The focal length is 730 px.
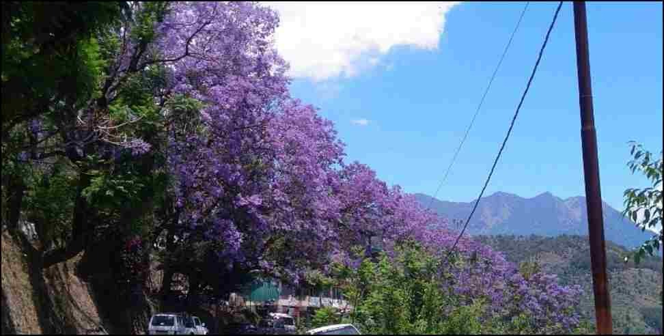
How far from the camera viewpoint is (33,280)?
19.1 m

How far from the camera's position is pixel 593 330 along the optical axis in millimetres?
16750

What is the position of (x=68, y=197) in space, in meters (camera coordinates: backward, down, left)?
(-20.94, 0.85, 7.52)

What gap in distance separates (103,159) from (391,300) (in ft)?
28.2

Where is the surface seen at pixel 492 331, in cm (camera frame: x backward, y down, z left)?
(-1634, 365, -357)

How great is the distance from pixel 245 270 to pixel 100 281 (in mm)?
6415

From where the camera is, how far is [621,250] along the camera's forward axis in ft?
49.7

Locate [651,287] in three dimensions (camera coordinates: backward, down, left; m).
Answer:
(-15.18, 2.48, -6.61)

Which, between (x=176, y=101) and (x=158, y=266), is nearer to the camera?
(x=176, y=101)

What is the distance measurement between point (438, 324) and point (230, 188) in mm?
9684

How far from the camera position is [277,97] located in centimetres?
2509

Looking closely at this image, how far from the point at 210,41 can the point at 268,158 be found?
18.5 feet

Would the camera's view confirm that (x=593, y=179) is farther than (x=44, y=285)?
No

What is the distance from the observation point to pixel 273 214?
27062 mm

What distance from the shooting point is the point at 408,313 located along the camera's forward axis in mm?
19641

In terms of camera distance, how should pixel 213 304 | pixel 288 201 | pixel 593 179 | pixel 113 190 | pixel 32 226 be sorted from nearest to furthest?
pixel 593 179
pixel 113 190
pixel 32 226
pixel 288 201
pixel 213 304

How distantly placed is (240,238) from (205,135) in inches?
180

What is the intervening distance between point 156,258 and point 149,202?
30.3ft

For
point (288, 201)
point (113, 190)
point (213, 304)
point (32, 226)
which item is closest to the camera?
point (113, 190)

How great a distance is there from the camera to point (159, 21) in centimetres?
1866

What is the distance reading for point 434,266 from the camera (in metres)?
21.6

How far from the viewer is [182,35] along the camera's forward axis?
20.5 metres
